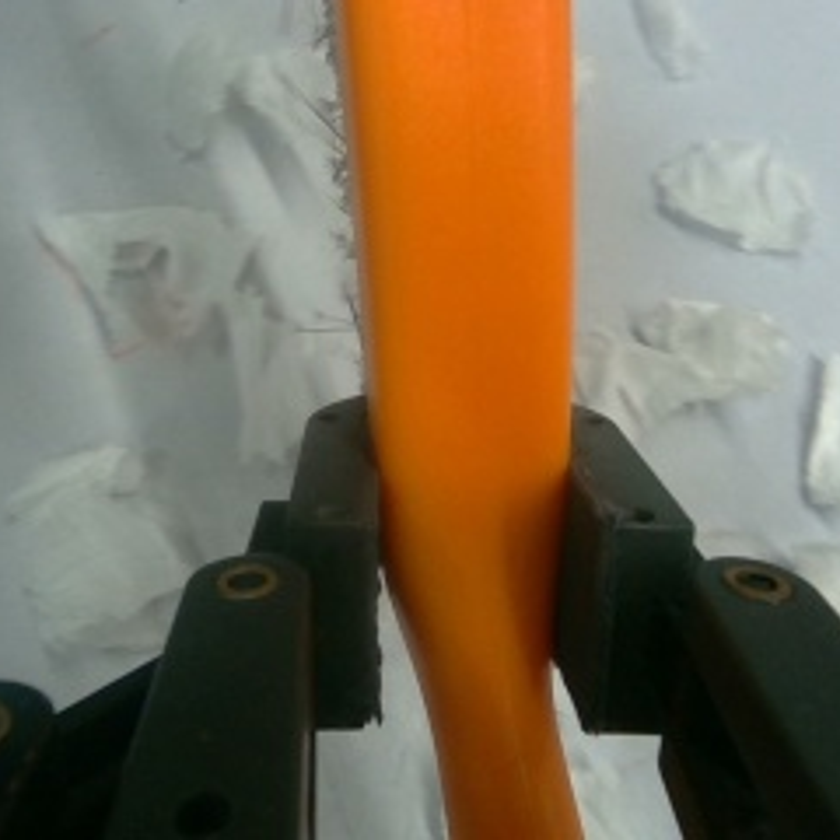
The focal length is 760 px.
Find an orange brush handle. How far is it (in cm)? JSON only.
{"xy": [456, 89], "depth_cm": 7.3}
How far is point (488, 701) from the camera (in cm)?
9.0
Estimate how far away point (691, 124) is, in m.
0.253
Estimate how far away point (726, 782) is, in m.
0.065
